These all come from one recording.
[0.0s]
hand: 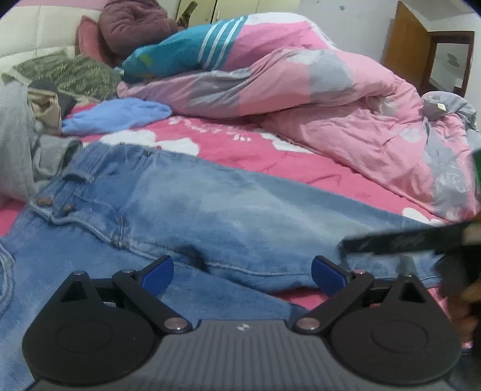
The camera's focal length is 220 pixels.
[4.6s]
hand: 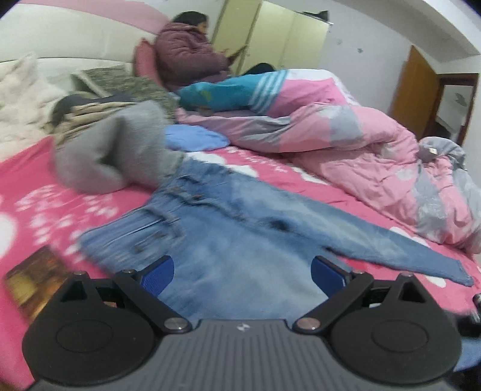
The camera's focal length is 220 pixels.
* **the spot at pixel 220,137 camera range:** 676 mm
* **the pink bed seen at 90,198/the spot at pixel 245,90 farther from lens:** the spot at pixel 245,90
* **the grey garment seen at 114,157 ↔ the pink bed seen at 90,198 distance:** 77 mm
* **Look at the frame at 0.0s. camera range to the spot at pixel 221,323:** 61 mm
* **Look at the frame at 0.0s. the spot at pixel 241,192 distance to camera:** 266 mm
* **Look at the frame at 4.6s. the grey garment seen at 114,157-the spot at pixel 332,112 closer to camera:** the grey garment seen at 114,157
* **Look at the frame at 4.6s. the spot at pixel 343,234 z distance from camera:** 404 mm
